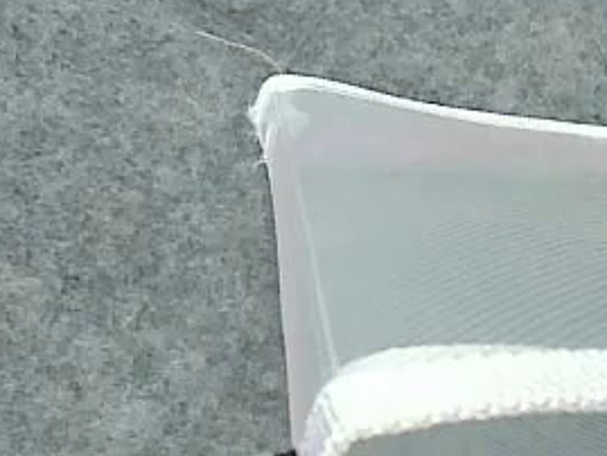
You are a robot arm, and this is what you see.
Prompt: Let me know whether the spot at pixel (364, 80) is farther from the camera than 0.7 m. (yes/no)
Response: no

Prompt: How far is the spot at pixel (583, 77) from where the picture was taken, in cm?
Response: about 32.1 cm

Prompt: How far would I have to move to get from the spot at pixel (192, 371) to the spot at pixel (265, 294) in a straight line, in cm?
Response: about 3.0 cm

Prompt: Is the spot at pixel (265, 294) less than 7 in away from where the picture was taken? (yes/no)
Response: no

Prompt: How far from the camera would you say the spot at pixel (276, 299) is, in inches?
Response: about 11.6 in

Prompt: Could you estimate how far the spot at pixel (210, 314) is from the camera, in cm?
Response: about 29.0 cm

